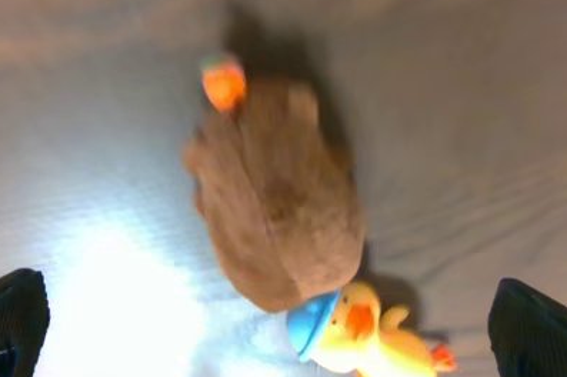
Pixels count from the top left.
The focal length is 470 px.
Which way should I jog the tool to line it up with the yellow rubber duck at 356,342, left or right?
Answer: right
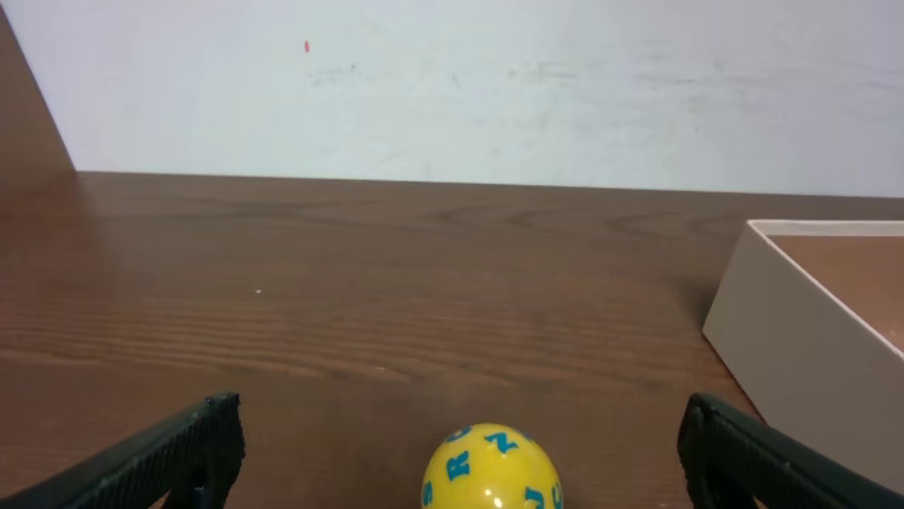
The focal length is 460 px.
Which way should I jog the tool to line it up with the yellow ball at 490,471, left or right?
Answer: right
